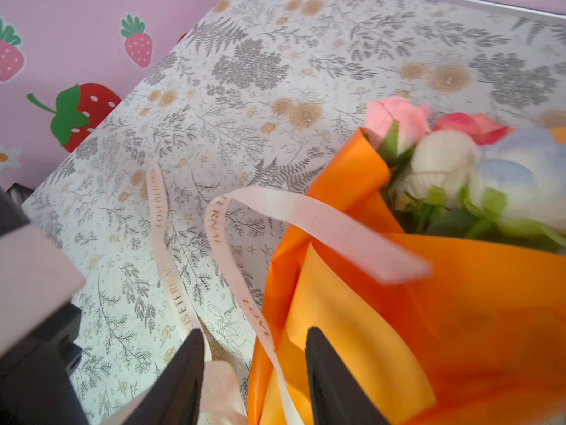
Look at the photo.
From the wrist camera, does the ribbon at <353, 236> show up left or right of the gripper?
right
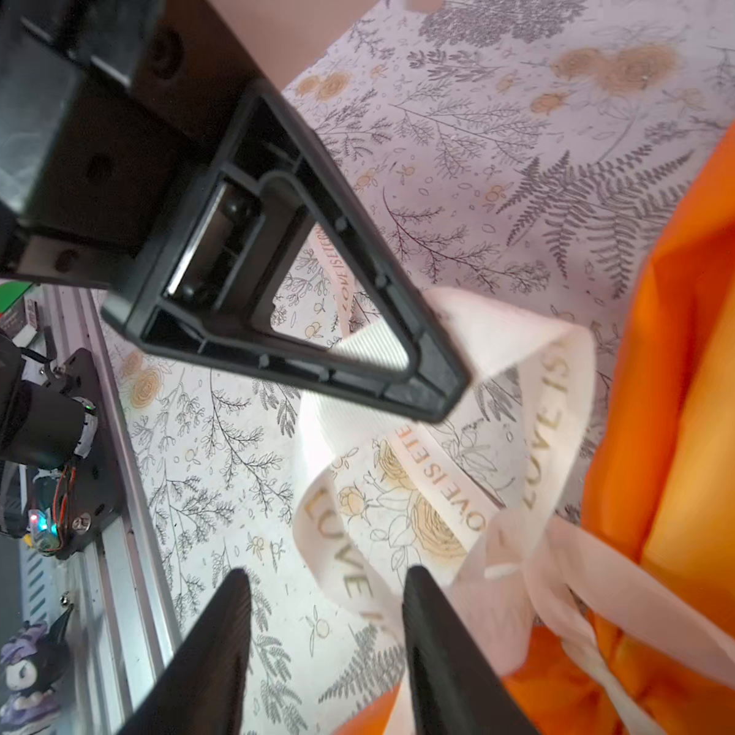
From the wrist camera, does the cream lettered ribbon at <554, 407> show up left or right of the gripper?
right
